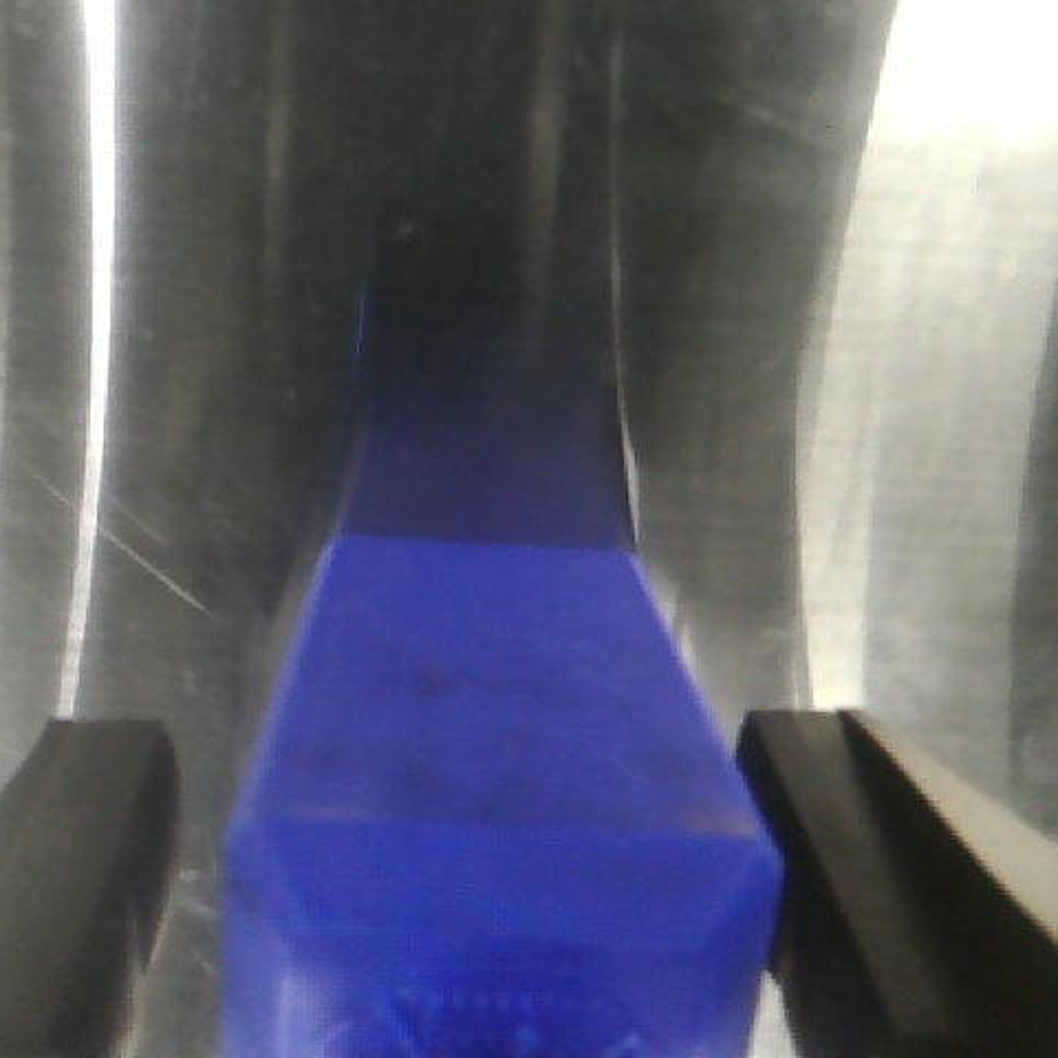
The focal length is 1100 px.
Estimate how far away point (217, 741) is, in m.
0.157
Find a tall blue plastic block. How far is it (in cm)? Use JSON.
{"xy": [503, 849], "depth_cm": 8.4}
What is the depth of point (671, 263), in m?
0.139
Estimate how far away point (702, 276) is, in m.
0.139
